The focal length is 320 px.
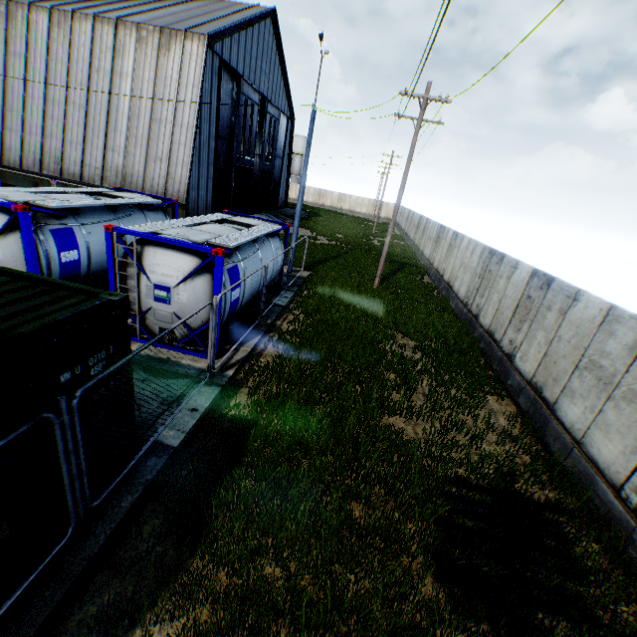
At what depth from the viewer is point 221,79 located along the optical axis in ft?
70.7

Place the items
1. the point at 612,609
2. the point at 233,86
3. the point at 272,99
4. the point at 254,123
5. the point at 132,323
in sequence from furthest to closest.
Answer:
1. the point at 272,99
2. the point at 254,123
3. the point at 233,86
4. the point at 132,323
5. the point at 612,609

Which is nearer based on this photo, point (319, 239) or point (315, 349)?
point (315, 349)

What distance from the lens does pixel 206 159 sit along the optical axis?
22375 mm

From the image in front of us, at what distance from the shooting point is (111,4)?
71.1 ft

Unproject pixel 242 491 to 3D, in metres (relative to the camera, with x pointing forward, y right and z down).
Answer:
(5.17, -1.24, 2.80)

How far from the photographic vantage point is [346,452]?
6.43 metres

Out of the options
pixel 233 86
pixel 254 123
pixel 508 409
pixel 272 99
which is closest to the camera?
pixel 508 409

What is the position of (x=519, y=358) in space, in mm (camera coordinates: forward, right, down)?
(10023, 6312, 1269)

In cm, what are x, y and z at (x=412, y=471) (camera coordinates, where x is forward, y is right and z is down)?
(598, 176, 287)

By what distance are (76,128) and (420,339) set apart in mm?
24770

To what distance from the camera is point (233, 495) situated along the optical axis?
510 cm

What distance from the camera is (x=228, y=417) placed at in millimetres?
6855

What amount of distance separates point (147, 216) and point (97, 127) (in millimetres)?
13227

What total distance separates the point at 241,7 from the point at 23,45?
15847 mm

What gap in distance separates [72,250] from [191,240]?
4.36m

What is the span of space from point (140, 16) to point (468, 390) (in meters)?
28.9

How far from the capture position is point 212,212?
24703 mm

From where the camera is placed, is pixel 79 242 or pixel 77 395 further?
pixel 79 242

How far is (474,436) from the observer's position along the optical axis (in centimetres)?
757

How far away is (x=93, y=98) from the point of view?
20016 mm

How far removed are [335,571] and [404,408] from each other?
180 inches

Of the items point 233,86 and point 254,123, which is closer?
point 233,86
